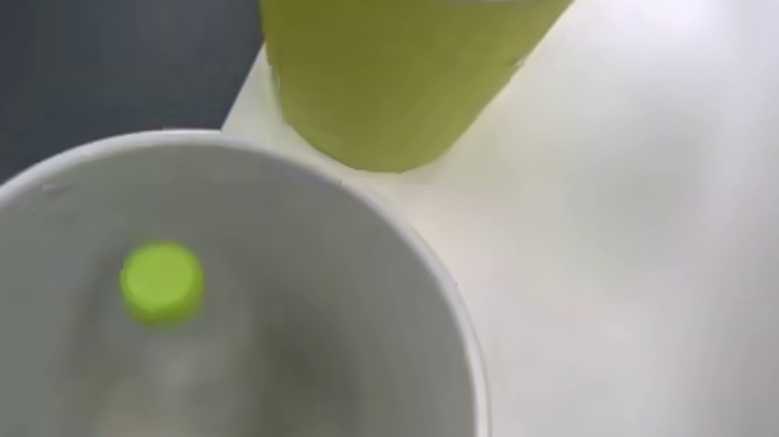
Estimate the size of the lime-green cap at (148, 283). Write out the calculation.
True span ≈ 3.3 cm
Opposite edges: (120, 283), (202, 283)
Span in pixels = 202 - 120 = 82 px
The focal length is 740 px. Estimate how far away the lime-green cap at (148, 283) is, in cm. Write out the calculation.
Depth = focal length · true span / span in pixels = 740 · 3.3 / 82 = 29.8 cm
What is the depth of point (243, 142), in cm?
27.2
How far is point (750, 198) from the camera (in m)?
0.572
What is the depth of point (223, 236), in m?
0.338
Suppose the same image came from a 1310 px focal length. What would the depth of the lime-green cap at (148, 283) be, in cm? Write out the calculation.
Depth = focal length · true span / span in pixels = 1310 · 3.3 / 82 = 52.7 cm
